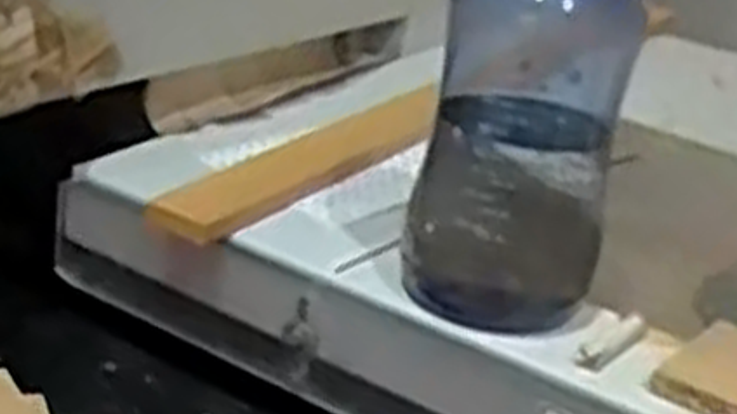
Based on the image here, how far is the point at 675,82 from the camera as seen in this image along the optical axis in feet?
4.062

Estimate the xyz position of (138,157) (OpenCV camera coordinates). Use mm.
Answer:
(-155, -33, 912)

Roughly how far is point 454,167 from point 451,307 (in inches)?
3.81

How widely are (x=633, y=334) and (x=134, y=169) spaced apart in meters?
0.338

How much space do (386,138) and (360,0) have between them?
19.6 centimetres

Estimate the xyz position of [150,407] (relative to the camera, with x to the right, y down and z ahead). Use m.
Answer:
(-0.132, 0.122, 0.820)

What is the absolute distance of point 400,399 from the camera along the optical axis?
77.4 centimetres

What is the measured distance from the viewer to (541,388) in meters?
0.726

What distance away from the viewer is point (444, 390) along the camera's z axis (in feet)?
2.481

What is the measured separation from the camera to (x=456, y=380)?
755mm

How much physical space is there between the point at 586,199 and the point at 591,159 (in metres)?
0.024

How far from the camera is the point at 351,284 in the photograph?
78.6 centimetres

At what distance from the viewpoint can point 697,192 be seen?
1008 mm

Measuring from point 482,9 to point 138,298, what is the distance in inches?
12.11

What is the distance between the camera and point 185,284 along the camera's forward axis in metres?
0.850

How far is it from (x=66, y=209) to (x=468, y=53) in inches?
11.48

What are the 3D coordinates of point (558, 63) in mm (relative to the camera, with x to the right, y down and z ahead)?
(100, -76, 749)

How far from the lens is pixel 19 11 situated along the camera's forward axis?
2.544 feet
